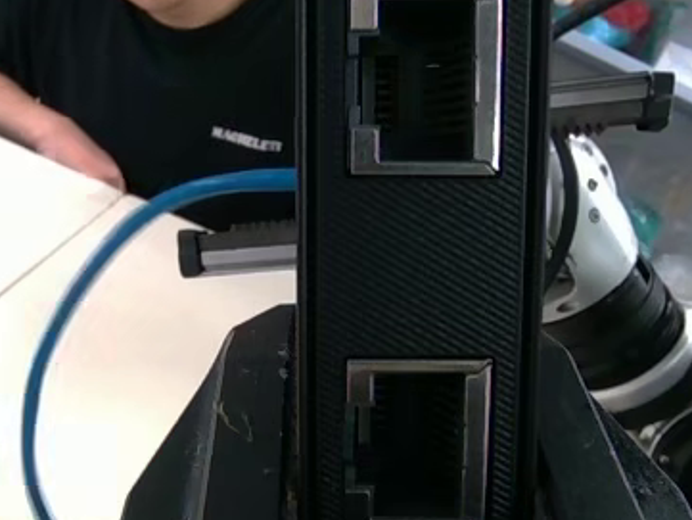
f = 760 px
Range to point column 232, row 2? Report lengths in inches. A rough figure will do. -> The depth is 30 in.
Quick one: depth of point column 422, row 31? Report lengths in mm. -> Maybe 68 mm.
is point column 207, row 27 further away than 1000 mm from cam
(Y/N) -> N.
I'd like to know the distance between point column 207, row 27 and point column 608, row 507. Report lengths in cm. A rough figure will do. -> I get 78 cm.
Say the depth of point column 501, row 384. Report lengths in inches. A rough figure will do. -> 3 in or so.
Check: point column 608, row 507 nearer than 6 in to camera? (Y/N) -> Y.
